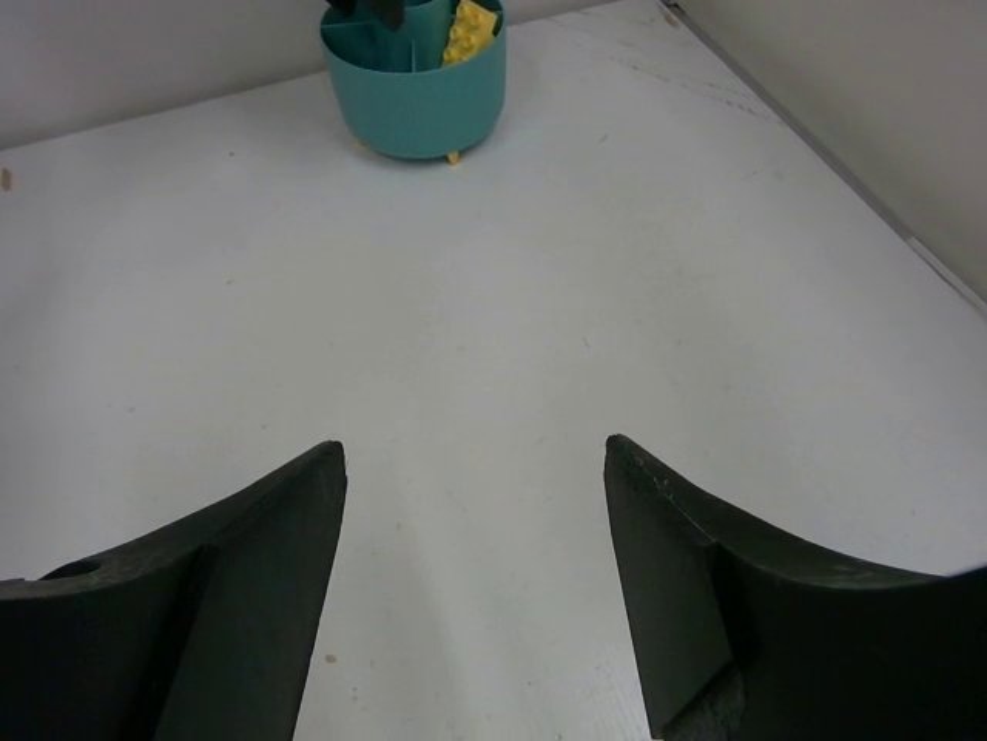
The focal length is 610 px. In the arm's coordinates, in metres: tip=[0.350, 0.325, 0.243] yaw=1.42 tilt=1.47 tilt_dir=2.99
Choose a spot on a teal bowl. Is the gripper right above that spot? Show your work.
Teal bowl: at (409, 111)
Going straight down, the gripper lands at: (486, 635)
Offset right in the picture ≈ -0.059 m
Offset up in the picture ≈ 0.364 m
Picture right, in the arm's axes = (cos(yaw), sin(yaw)) = (cos(1.42), sin(1.42)) = (0.150, 0.989)
Picture up, in the arm's axes = (-sin(yaw), cos(yaw)) = (-0.989, 0.150)
Move = offset right * picture right + offset up * picture up = -0.059 * (0.150, 0.989) + 0.364 * (-0.989, 0.150) = (-0.369, -0.004) m
Target = tip + move = (0.350, 0.325) + (-0.369, -0.004) = (-0.019, 0.321) m
Length of the move = sqrt((-0.369)^2 + (-0.004)^2) = 0.369 m
Lined up (within 0.02 m)? 0.369 >= 0.02, so no
